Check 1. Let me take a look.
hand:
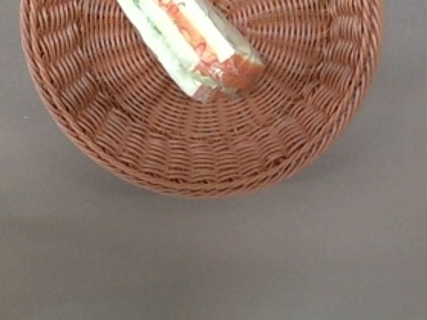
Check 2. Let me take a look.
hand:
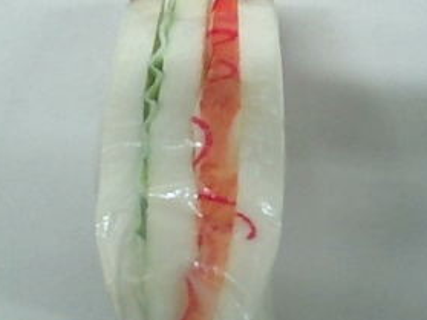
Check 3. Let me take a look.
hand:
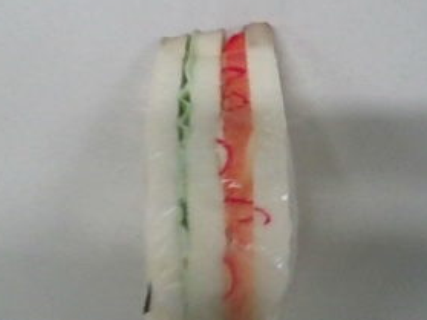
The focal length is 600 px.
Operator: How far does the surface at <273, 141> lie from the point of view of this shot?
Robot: 0.194 m.
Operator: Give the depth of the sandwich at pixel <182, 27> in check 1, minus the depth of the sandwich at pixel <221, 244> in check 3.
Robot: 0.243 m.
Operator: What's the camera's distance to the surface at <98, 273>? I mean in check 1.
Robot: 0.621 m.
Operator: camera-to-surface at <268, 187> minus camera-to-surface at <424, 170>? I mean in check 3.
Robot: -0.064 m.
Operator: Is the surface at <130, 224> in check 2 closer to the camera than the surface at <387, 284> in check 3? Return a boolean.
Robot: True
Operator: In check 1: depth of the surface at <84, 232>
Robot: 0.606 m.
